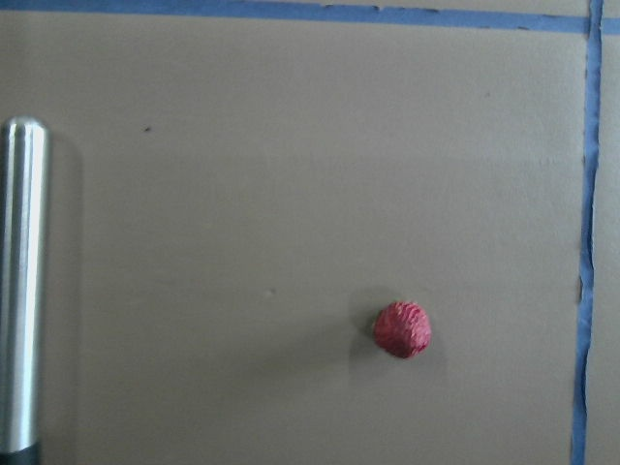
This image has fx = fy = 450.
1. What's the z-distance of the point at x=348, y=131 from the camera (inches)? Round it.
around 10in
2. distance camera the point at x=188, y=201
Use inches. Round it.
around 10in
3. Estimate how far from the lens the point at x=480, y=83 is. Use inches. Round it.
around 10in
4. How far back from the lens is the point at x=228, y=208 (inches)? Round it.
around 10in
